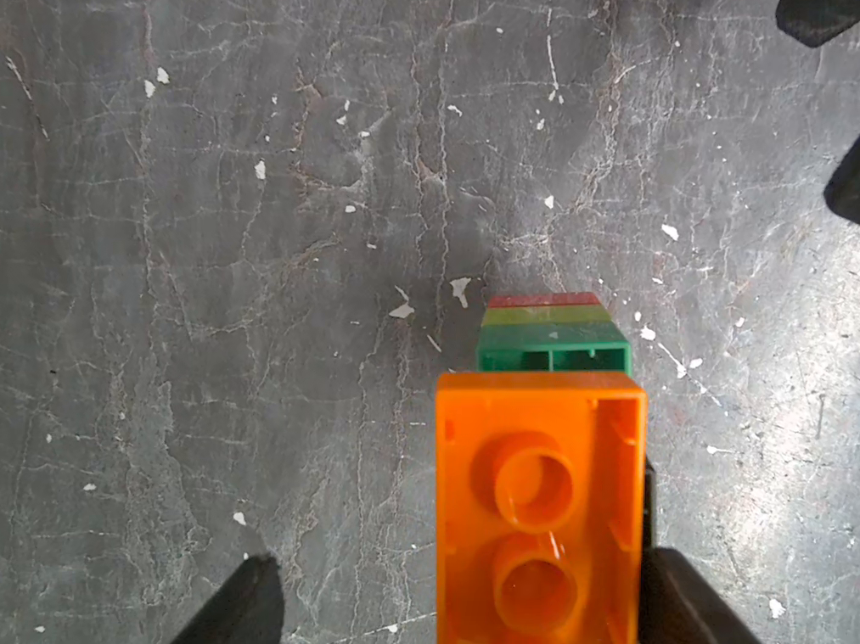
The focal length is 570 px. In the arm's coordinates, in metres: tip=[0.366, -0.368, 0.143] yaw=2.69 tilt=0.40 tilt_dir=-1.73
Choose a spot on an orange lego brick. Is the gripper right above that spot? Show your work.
Orange lego brick: at (542, 439)
Going straight down, the gripper lands at: (460, 593)
Gap right in the image ≈ 0.014 m
Gap up in the image ≈ 0.027 m
Image right, in the arm's axes = (cos(yaw), sin(yaw)) = (cos(2.69), sin(2.69)) = (-0.900, 0.436)
Image up, in the arm's axes = (-sin(yaw), cos(yaw)) = (-0.436, -0.900)
Move = gap right × image right + gap up × image up = 0.014 × (-0.900, 0.436) + 0.027 × (-0.436, -0.900) = (-0.024, -0.018) m
Target = tip + move = (0.366, -0.368) + (-0.024, -0.018) = (0.342, -0.386) m
Length of the move = √((-0.024)² + (-0.018)²) = 0.030 m
Lined up (within 0.02 m)? 0.030 ≥ 0.02, so no
